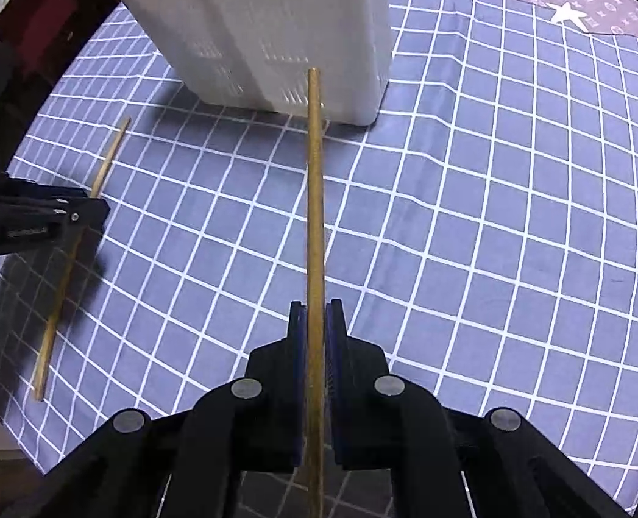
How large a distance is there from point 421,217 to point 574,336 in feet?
0.362

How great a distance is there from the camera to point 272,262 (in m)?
0.211

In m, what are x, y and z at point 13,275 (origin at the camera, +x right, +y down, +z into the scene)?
(-0.274, 0.022, 0.255)

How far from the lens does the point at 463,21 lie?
0.231m

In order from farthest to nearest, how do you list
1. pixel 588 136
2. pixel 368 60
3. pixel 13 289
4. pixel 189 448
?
pixel 13 289, pixel 588 136, pixel 368 60, pixel 189 448

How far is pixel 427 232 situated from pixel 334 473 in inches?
5.44

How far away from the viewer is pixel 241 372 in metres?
0.197

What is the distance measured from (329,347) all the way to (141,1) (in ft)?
0.629

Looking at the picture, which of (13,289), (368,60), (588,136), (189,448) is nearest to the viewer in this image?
(189,448)

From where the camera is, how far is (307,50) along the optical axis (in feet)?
0.536

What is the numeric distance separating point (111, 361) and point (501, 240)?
0.815 ft

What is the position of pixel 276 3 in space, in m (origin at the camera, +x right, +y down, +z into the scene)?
(-0.018, -0.111, 0.135)

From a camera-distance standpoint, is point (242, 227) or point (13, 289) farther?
point (13, 289)

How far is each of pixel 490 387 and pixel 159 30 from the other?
267 millimetres

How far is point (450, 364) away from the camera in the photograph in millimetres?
177

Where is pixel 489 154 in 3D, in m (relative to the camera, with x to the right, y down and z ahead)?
(0.102, -0.061, 0.202)

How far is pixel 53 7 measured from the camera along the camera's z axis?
0.853 meters

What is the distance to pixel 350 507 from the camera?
16.6 centimetres

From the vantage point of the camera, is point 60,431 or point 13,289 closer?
point 60,431

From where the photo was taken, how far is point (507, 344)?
0.570 ft

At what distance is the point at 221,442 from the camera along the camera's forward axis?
0.067 m

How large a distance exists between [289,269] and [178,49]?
148 millimetres

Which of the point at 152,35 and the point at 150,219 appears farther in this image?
the point at 150,219
